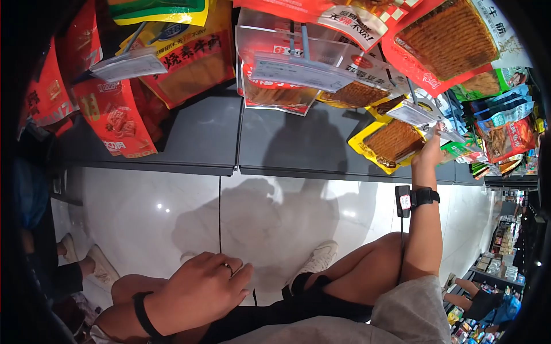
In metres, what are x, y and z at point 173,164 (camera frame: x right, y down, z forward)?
(-0.293, -0.026, 0.403)

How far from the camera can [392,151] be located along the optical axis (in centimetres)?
42.1

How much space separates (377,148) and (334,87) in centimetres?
34.1

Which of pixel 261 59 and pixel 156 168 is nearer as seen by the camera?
pixel 261 59

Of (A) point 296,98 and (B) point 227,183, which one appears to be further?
(B) point 227,183

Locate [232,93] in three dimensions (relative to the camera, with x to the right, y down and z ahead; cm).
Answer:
(-14.1, -22.2, 43.1)

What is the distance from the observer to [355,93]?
356 mm

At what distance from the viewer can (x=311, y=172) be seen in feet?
1.608

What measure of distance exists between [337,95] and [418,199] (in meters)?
0.315

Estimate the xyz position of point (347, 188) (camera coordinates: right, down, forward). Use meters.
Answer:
(0.265, 0.056, 0.696)

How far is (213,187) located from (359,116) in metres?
0.547

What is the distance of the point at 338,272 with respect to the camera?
410mm

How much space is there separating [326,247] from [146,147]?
0.692m

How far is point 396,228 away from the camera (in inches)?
29.18

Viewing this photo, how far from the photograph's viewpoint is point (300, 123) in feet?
1.524

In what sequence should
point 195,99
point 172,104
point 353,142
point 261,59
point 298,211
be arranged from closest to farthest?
point 261,59 < point 172,104 < point 195,99 < point 353,142 < point 298,211

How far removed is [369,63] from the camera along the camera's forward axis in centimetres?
23.6

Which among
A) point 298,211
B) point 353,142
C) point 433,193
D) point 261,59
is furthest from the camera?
point 298,211

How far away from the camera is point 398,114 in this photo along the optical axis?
0.663 ft

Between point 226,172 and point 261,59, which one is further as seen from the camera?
point 226,172

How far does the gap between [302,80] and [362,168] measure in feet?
1.410

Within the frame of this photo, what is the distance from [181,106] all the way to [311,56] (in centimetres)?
36.2

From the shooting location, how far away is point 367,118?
527 millimetres
